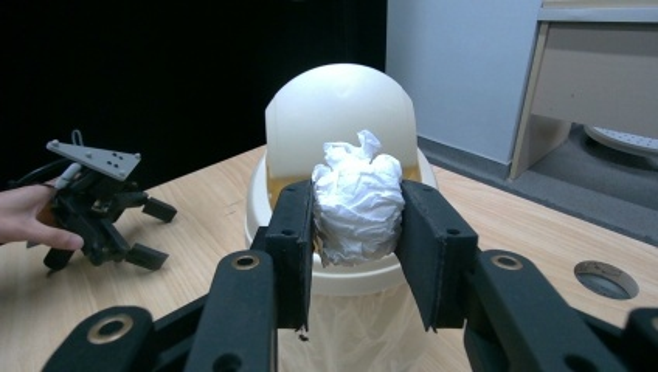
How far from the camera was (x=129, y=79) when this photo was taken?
0.900 metres

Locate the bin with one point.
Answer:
[340, 272]

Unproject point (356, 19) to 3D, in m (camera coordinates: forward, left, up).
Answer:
(1.343, -0.111, 0.666)

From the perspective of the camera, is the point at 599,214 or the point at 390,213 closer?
the point at 390,213

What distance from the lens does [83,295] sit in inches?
14.56

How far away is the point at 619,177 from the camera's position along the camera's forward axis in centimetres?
143.5

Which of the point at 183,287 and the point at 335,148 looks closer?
the point at 335,148

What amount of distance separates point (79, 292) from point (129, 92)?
70.6 centimetres

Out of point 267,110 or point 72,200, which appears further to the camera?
point 72,200

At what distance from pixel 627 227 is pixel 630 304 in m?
1.183

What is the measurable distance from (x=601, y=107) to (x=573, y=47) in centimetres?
23.2

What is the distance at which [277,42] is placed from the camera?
1158mm

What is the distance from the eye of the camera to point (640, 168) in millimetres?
1479

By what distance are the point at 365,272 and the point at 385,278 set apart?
0.012 meters

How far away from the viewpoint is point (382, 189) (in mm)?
94

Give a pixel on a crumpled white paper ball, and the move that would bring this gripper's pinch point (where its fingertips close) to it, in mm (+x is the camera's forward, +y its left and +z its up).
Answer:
(357, 200), offset (-20, 1, 2)

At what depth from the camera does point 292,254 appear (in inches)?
2.88

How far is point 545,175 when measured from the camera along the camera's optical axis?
1.509 m

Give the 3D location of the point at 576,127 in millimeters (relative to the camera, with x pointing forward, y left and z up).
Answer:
(1839, -1363, 318)
